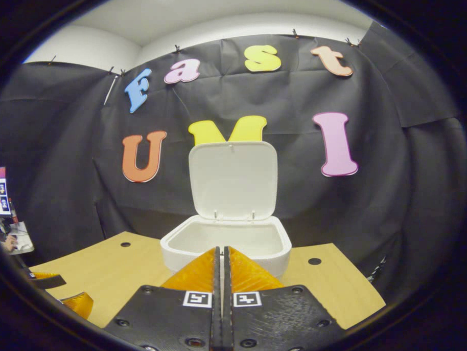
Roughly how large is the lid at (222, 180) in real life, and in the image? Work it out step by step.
Real size ≈ 19.6 cm
Edges: (190, 182), (277, 179)
Size in the image = √((277 - 190)² + (182 - 179)²) = 87 px
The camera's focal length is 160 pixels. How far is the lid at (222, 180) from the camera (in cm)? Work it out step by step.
Depth = focal length · real size / size in the image = 160 · 19.6 / 87 = 36.0 cm
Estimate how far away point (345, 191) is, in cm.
54.6
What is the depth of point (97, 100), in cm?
76.4
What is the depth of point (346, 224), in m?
0.56
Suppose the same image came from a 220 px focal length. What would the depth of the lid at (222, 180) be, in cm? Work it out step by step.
Depth = focal length · real size / size in the image = 220 · 19.6 / 87 = 49.6 cm
